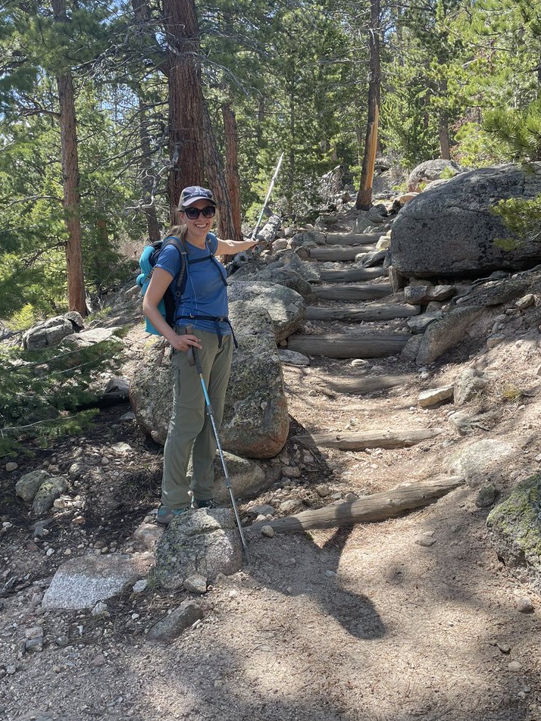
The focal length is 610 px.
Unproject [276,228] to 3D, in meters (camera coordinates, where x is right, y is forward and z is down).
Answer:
(0.17, 18.21, -3.98)

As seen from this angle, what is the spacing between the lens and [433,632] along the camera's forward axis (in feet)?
10.5

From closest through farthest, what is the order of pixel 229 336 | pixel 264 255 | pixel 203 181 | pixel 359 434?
pixel 229 336, pixel 359 434, pixel 203 181, pixel 264 255

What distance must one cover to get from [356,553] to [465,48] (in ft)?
50.8

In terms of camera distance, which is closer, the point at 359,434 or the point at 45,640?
the point at 45,640

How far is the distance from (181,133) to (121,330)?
10.1 feet

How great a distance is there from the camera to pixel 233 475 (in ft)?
16.1

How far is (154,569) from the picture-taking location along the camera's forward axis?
3.85 metres

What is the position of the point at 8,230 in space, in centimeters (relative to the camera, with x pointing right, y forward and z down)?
(-216, 502, -107)

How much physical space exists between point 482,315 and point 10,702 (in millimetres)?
5563

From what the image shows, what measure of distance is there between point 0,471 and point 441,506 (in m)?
3.60

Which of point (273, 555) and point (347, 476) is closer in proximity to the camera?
point (273, 555)

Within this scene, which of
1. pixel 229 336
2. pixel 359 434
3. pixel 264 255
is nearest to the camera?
pixel 229 336

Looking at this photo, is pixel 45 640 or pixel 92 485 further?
pixel 92 485

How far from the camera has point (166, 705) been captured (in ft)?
9.57

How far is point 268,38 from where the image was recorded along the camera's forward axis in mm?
9179

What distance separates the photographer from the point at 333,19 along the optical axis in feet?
58.9

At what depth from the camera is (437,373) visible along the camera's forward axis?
6555 mm

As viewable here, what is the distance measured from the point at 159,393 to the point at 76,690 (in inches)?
106

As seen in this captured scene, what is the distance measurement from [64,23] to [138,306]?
640cm

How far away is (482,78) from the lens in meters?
10.2

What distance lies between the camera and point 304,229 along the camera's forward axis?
56.4ft

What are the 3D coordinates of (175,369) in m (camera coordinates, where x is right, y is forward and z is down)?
(-0.64, 4.13, 0.06)
